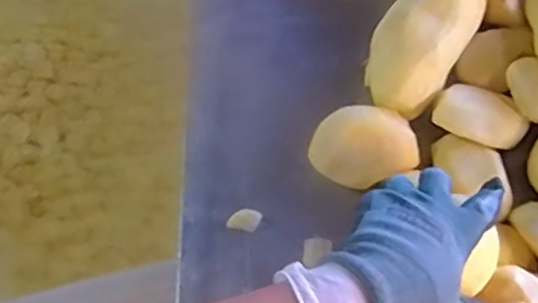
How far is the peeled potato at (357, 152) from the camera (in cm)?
54.5
